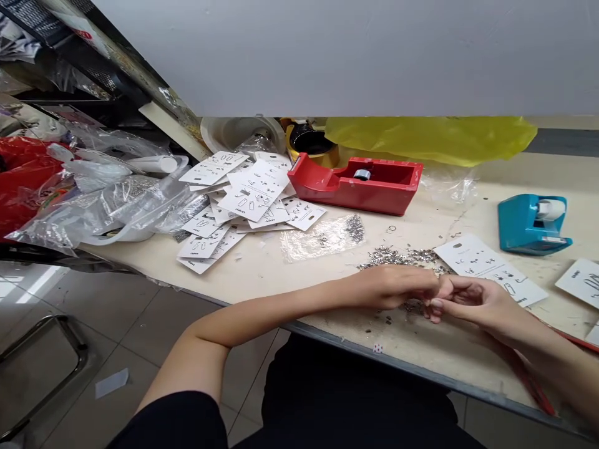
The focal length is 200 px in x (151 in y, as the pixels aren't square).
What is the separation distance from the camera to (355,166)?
1.013ft

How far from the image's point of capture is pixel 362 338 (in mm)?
270

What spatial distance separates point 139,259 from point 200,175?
0.262m

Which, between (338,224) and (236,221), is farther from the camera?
(236,221)

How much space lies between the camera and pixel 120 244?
46.3 centimetres

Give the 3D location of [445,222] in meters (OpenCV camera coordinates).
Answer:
(0.251, -0.005, 0.313)

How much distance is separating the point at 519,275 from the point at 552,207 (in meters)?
0.129

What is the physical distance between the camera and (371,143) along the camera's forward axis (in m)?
0.326

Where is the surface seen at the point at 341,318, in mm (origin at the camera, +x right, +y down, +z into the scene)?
(63, 185, 286)

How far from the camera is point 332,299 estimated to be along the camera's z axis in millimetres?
239

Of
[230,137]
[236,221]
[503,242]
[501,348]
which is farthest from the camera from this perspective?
[230,137]

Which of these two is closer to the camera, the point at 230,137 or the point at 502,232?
the point at 502,232

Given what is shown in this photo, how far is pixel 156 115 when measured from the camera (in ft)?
1.189

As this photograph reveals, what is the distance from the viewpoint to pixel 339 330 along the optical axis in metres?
0.282

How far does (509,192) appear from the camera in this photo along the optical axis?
0.311 m

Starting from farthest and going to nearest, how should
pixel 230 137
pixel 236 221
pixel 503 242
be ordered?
pixel 230 137 > pixel 236 221 > pixel 503 242

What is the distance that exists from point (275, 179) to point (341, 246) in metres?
0.200

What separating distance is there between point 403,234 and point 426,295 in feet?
0.492

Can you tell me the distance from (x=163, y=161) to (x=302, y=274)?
39.5 centimetres

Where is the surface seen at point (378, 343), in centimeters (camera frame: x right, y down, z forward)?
(11.0, 21.8, 26.2)

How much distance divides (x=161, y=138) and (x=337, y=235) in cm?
46.6

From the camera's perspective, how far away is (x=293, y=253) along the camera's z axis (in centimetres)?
35.7

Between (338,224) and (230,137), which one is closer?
(338,224)
